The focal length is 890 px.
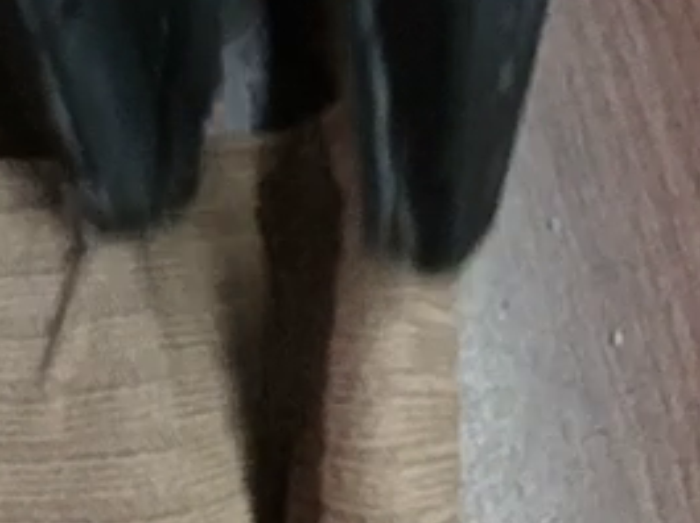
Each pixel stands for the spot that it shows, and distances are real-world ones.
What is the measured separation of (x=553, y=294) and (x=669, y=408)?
2.5 centimetres

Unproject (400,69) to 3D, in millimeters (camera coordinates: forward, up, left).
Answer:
(61, 13, -3)

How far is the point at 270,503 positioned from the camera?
9.6cm

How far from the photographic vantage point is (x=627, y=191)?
12.0cm

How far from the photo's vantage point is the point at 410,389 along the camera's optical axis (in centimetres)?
8.8

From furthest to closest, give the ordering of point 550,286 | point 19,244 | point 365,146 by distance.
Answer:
point 550,286 → point 19,244 → point 365,146

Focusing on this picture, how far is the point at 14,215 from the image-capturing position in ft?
0.30

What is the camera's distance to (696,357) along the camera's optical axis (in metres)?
0.12

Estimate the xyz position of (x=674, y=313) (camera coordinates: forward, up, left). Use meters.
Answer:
(0.120, -0.008, -0.046)

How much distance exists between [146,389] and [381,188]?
0.04m

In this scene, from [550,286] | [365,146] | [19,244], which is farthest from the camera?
[550,286]

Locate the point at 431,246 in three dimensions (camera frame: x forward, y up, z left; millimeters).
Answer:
(73, 1, -7)

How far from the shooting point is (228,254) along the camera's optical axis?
0.320ft

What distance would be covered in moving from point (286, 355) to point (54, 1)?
0.05 m

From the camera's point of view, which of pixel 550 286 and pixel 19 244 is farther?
pixel 550 286

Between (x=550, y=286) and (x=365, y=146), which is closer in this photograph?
(x=365, y=146)

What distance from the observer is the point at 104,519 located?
0.294 ft

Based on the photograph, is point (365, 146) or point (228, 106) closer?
point (365, 146)

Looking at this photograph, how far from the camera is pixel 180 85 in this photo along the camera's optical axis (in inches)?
3.41

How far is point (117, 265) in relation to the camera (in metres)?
0.09

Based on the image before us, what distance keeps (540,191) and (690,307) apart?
2.9 cm

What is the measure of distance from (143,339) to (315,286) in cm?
2.0
